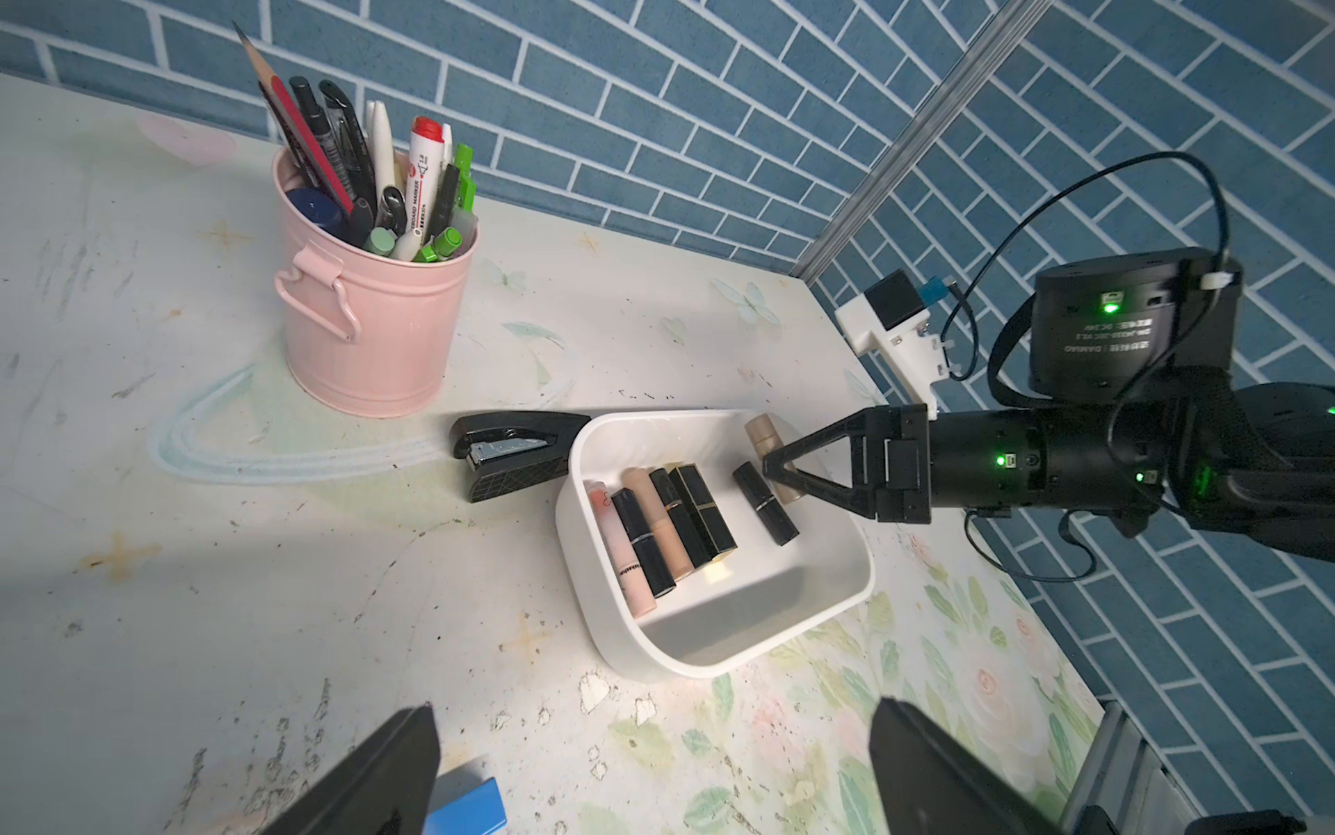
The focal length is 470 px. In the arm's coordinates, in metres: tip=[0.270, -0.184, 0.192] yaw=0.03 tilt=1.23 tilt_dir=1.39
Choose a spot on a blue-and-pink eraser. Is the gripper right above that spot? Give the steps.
Blue-and-pink eraser: at (464, 806)
Spot straight below the gripper: (463, 800)
Error right in the picture ≈ 0.001 m
Error up in the picture ≈ -0.002 m
Picture right, in the arm's axes = (cos(yaw), sin(yaw)) = (cos(0.03), sin(0.03)) = (1.000, 0.030)
Picture up, in the arm's axes = (-sin(yaw), cos(yaw)) = (-0.030, 1.000)
Move = error right * picture right + error up * picture up = 0.001 * (1.000, 0.030) + (-0.002) * (-0.030, 1.000) = (0.001, -0.002) m
New position = tip + move = (0.270, -0.184) + (0.001, -0.002) = (0.271, -0.186) m
Distance to move = sqrt(0.001^2 + (-0.002)^2) = 0.002 m
Lined up (within 0.02 m)? 0.002 < 0.02, so yes
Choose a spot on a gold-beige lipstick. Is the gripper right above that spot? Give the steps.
Gold-beige lipstick: at (763, 434)
Spot straight below the gripper: (463, 800)
Error right in the picture ≈ 0.156 m
Error up in the picture ≈ 0.216 m
Picture right, in the arm's axes = (cos(yaw), sin(yaw)) = (cos(0.03), sin(0.03)) = (1.000, 0.030)
Picture up, in the arm's axes = (-sin(yaw), cos(yaw)) = (-0.030, 1.000)
Move = error right * picture right + error up * picture up = 0.156 * (1.000, 0.030) + 0.216 * (-0.030, 1.000) = (0.150, 0.221) m
New position = tip + move = (0.270, -0.184) + (0.150, 0.221) = (0.420, 0.037) m
Distance to move = sqrt(0.150^2 + 0.221^2) = 0.267 m
Lined up (within 0.02 m)? 0.267 >= 0.02, so no
